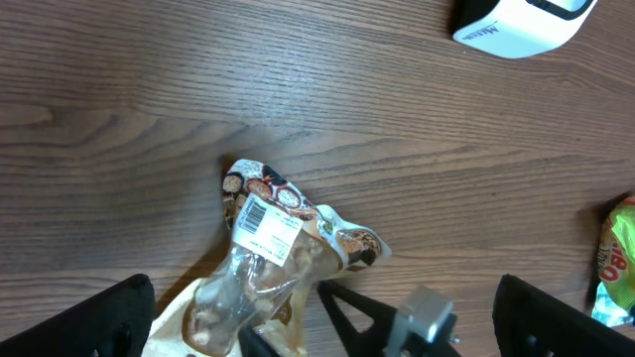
Is the white label located at x=268, y=228 wider than 95mm across? Return a boolean. Answer: false
Hey, the place where the white label located at x=268, y=228 is: how would the printed food pouch located at x=296, y=244 have to move to get there, in the camera's left/right, up/down and forward/back? (in millimeters) Answer: left 20mm / up 14mm / back 10mm
